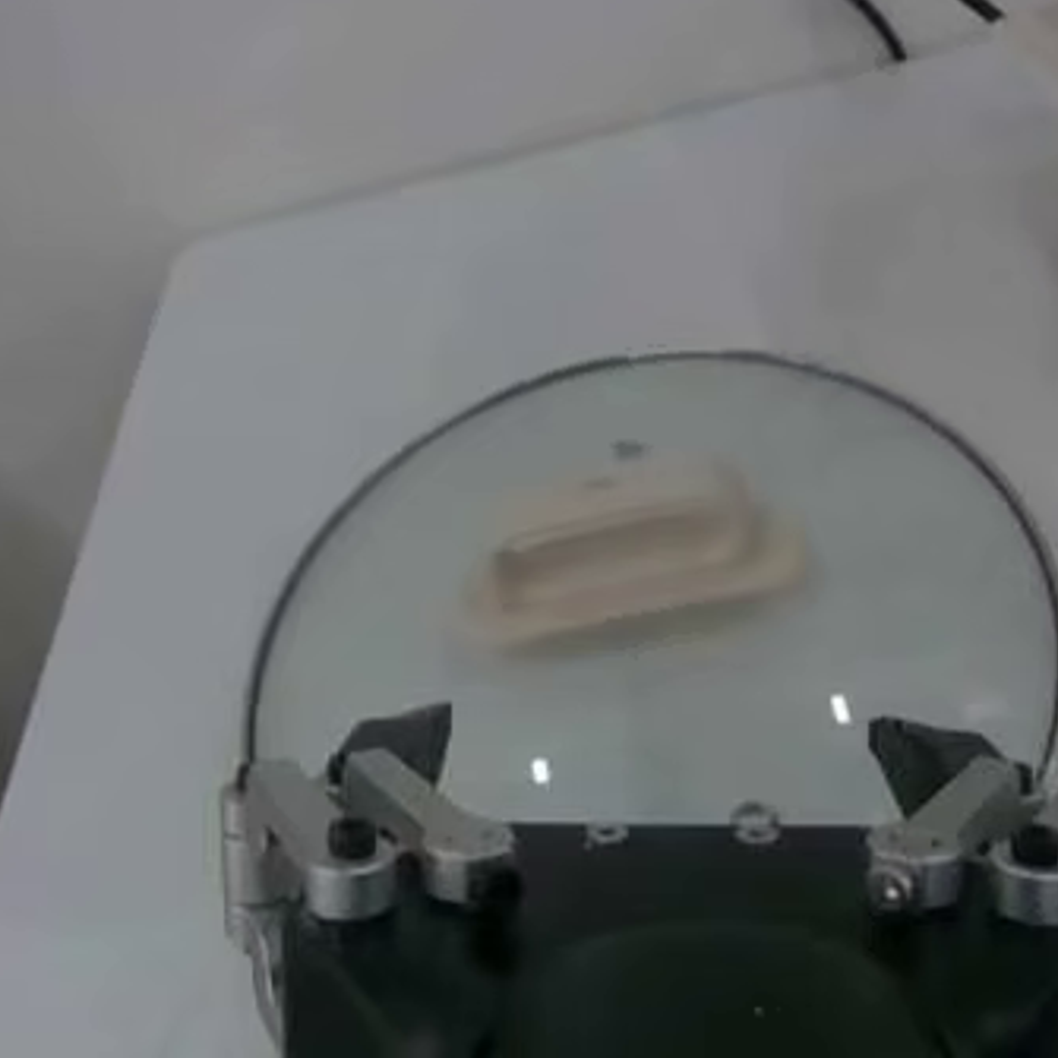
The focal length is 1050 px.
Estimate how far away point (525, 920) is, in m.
0.142
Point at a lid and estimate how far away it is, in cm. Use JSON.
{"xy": [690, 560], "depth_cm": 33.6}
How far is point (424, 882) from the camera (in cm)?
14.9
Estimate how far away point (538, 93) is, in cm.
59.2
